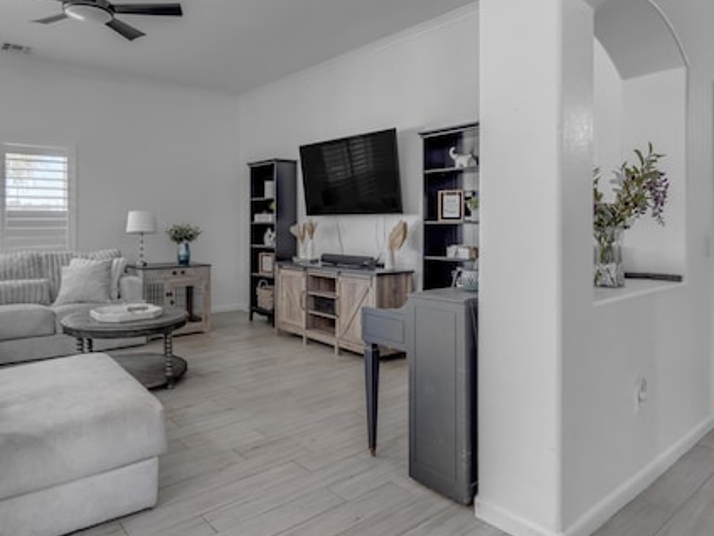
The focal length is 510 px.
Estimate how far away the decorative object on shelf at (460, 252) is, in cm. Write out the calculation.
Edges: (446, 252), (478, 252)
Actual size ≈ 26.7 cm
Size in the image = 478 - 446 = 32 px
Depth = focal length · actual size / size in the image = 510 · 26.7 / 32 = 425.5 cm
